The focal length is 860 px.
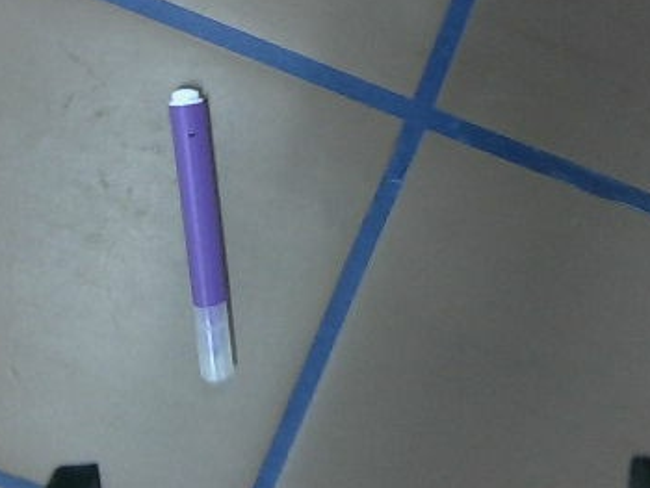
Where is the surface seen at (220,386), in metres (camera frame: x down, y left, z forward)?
(0.068, 0.050, 0.415)

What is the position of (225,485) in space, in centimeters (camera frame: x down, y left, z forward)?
(11.7, 4.8, 42.8)

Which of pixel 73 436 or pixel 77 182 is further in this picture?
pixel 73 436

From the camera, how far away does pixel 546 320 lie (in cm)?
40.9

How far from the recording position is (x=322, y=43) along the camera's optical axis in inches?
14.75

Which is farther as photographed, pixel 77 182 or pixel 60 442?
pixel 60 442

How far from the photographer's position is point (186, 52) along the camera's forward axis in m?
0.38

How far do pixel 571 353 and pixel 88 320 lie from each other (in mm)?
227

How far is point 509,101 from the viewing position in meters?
0.38

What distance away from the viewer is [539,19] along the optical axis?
37.4cm

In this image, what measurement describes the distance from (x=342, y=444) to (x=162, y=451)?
0.09m

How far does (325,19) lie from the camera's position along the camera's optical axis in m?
0.37

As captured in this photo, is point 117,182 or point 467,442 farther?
point 467,442

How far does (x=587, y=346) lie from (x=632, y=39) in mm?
142

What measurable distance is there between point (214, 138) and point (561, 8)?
6.43 inches

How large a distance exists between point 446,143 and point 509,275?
6.9cm

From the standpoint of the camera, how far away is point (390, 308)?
16.01 inches

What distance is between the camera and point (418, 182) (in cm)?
39.1

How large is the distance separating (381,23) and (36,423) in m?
0.25

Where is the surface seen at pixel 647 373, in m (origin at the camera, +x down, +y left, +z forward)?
(0.060, -0.151, 0.417)

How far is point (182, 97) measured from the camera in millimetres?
373
